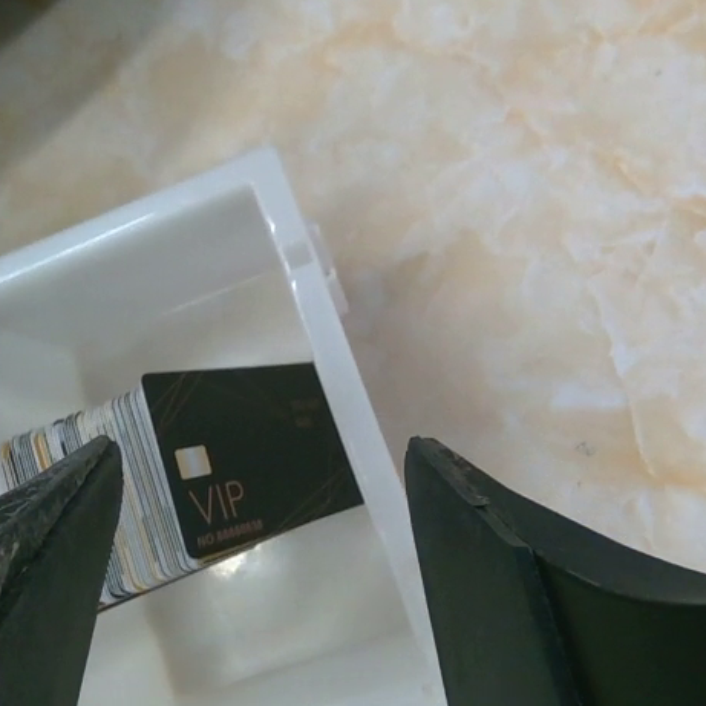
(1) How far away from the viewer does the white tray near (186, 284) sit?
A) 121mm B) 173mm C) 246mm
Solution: C
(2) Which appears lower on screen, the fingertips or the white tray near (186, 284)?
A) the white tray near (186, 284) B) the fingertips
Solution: B
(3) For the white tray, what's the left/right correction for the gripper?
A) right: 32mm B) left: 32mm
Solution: B
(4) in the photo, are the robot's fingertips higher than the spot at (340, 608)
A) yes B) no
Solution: A
